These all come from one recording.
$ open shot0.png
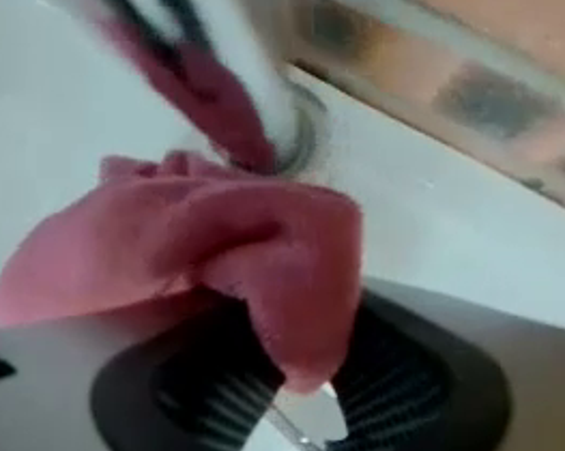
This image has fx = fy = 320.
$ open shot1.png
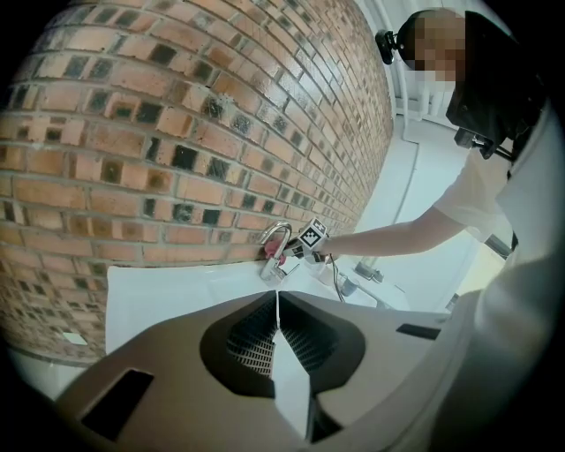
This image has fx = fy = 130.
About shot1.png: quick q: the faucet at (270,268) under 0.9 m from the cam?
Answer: yep
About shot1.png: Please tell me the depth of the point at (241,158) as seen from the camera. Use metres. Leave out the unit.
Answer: 0.309
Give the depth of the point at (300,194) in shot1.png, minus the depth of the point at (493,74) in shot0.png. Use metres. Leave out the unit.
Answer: 0.435
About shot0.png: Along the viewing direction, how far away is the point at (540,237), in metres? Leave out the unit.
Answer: 0.148
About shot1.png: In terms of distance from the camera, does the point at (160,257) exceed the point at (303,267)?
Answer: nope
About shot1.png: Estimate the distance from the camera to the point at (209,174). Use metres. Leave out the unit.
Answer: 0.278
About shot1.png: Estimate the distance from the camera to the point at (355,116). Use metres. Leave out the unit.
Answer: 0.531
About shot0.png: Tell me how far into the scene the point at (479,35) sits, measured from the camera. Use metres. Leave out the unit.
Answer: 0.076
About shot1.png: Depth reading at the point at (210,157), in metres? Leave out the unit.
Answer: 0.262
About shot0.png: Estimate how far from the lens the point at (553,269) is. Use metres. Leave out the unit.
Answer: 0.151
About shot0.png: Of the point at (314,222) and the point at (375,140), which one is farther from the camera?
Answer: point at (375,140)
